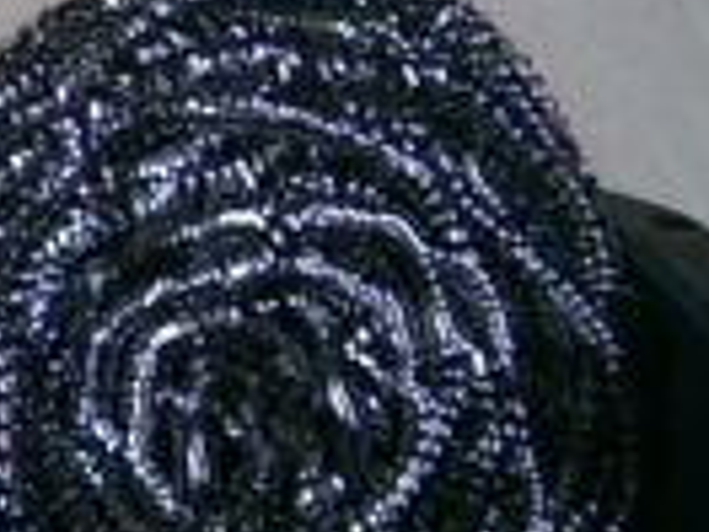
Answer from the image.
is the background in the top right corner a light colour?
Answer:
yes, light grey
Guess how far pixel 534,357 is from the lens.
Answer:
6.9 cm, roughly.
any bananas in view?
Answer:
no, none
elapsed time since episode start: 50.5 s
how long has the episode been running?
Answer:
The episode has been running for 50.5 s.
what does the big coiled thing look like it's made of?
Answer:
shiny metal strands
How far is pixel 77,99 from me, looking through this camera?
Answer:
About 6.7 cm from the camera.
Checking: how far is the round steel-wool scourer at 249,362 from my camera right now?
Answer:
6.4 cm or so.
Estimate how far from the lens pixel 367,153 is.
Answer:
6.6 cm from the camera.
